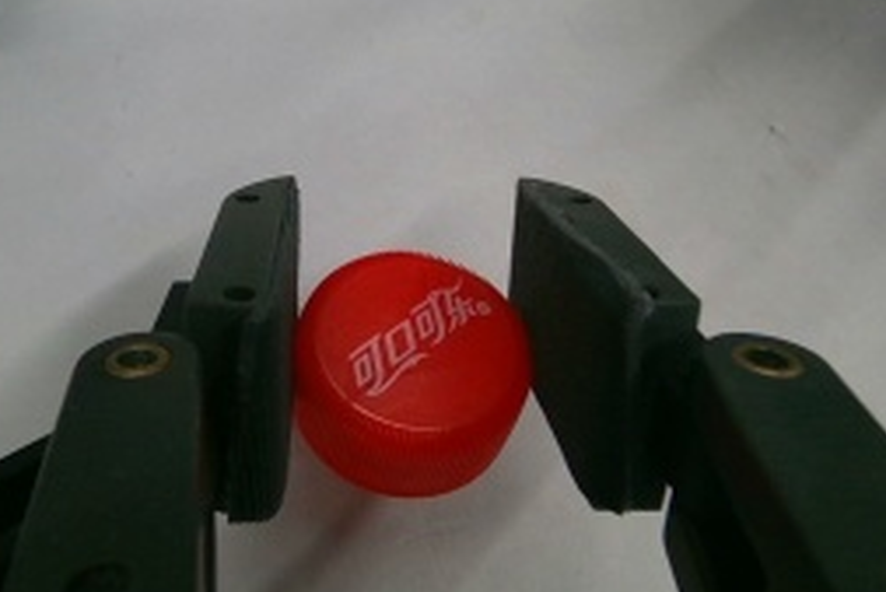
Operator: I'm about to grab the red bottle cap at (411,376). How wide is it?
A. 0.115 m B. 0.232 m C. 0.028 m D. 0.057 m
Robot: C.
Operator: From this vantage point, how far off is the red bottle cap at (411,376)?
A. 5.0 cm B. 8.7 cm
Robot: B.
